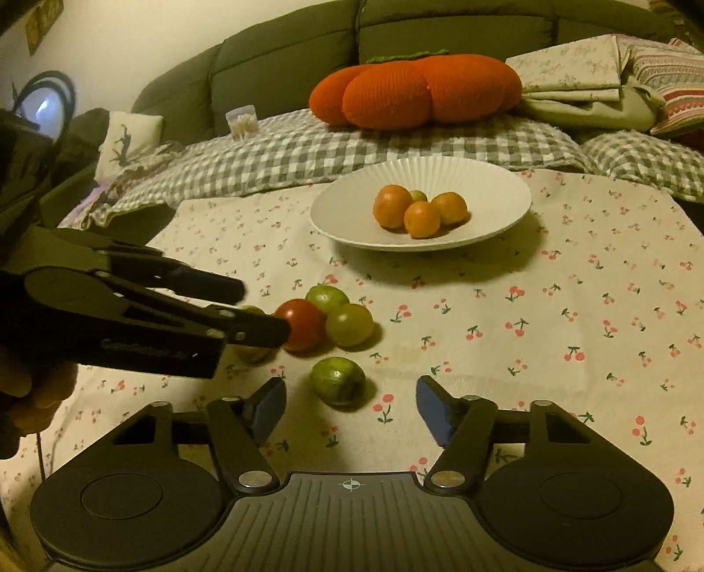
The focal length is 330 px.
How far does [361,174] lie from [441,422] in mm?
328

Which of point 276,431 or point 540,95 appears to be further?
point 540,95

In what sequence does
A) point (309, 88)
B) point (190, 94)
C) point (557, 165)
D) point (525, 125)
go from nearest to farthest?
point (557, 165) < point (525, 125) < point (309, 88) < point (190, 94)

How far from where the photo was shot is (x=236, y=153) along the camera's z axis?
52.4 centimetres

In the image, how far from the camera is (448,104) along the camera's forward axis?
1.207 feet

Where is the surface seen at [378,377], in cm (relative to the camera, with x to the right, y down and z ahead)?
(1.5, 4.4, 19.3)

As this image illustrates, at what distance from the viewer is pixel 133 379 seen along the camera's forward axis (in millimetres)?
234

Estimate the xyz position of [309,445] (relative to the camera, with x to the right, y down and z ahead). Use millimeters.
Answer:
(-24, 77, 167)

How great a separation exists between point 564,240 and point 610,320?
108 mm

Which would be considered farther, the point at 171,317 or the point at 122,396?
the point at 122,396

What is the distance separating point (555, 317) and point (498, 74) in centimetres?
38.9

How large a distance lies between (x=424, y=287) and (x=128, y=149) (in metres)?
1.390

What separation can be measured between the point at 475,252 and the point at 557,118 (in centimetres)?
42.3

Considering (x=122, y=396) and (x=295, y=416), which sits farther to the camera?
(x=122, y=396)

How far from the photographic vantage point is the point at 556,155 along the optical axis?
0.331 meters

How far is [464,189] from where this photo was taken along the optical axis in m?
0.326

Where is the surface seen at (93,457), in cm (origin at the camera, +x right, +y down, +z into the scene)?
(-5.8, 3.4, 5.0)

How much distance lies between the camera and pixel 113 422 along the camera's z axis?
19.7cm

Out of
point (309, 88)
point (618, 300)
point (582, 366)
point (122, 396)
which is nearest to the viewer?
point (582, 366)

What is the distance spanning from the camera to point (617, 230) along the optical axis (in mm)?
248

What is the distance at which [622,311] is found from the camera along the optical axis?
180mm

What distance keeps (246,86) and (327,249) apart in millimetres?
974

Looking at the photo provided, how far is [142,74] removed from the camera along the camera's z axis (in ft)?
3.547
